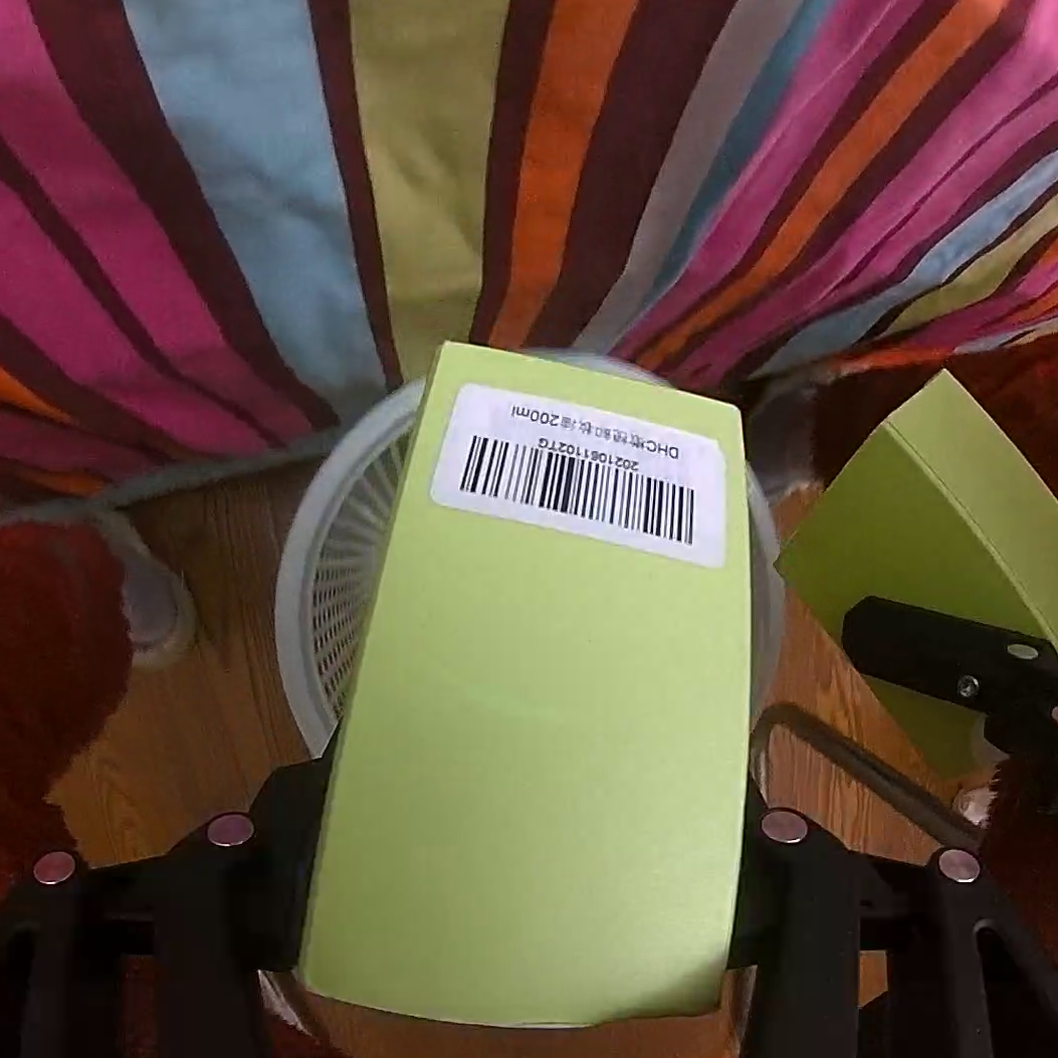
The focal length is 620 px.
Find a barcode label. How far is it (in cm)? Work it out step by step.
Pixel: (570, 467)
Endpoints: (444, 440), (724, 504)
Size in pixels = √((724 − 444)² + (504 − 440)²) = 287 px
Physical size ≈ 3.7 cm
Distance = focal length × physical size ÷ size in pixels = 620 × 3.7 ÷ 287 = 8.0 cm
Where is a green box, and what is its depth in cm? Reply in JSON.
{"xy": [532, 849], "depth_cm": 6.2}
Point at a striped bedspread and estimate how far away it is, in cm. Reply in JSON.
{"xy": [67, 205], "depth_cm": 8.8}
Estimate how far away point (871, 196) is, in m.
0.15
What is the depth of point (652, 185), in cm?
14.0
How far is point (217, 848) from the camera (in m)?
0.07
